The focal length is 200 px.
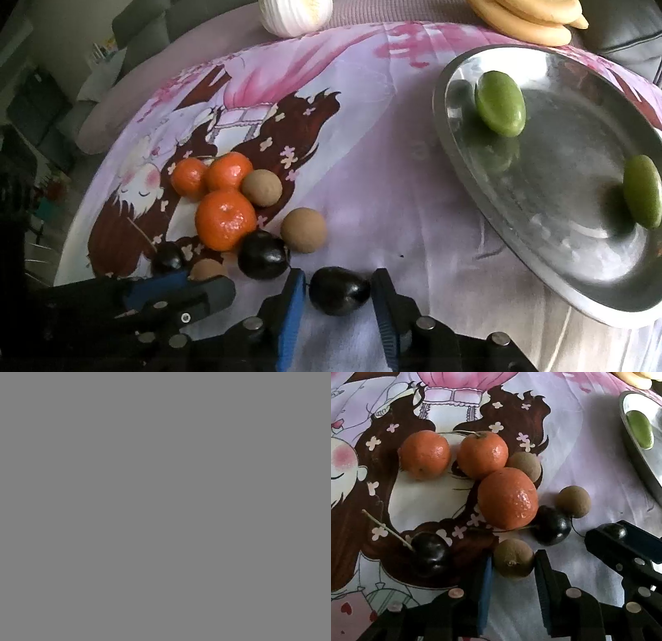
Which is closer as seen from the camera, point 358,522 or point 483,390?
point 358,522

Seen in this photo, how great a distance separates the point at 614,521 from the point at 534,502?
0.284 feet

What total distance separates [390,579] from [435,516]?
0.184 feet

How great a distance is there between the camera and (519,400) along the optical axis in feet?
0.634

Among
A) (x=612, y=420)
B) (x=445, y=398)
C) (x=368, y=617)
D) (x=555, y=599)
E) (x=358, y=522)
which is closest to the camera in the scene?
(x=555, y=599)

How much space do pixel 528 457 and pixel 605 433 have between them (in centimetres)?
12.1

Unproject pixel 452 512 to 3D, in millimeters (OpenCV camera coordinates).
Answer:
(-32, 5, 144)

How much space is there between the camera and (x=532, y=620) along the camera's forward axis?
0.394 feet

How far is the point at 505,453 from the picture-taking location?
0.463 feet

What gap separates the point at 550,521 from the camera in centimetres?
13.3

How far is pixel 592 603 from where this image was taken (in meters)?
0.068

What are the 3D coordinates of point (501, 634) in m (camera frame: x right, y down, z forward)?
(0.002, 0.086, 0.114)

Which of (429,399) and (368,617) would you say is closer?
(368,617)

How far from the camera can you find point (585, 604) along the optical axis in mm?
68

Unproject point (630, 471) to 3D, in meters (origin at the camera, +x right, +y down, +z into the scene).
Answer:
(0.146, -0.039, 0.182)

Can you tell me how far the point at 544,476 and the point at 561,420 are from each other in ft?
0.251

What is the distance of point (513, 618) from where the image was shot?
0.119 m

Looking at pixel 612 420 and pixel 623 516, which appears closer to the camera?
pixel 623 516

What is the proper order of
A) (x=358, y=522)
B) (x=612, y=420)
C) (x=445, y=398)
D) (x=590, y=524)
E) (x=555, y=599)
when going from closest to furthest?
(x=555, y=599) → (x=358, y=522) → (x=590, y=524) → (x=445, y=398) → (x=612, y=420)

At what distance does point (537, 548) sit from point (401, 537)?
3.83 inches

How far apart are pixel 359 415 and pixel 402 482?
3.78 inches

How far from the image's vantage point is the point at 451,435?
0.165 metres

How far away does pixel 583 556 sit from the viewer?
0.143 m
